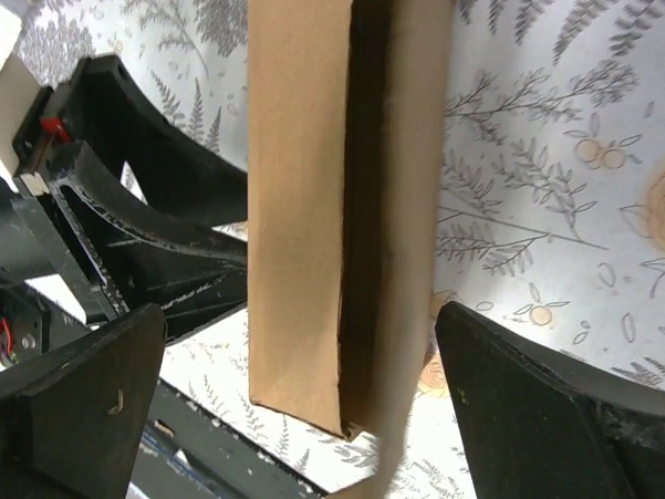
Question: Can you estimate how far pixel [573, 138] is from pixel [191, 455], in mm? Answer in a sentence.
Answer: My estimate is 346 mm.

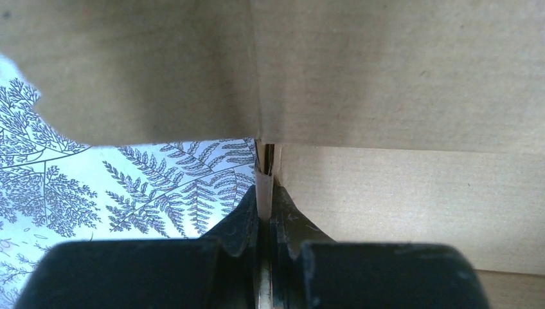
Question: Can you estimate how far pixel [527, 149] is from pixel [26, 234], in mm? Answer in a sentence.
Answer: My estimate is 301 mm.

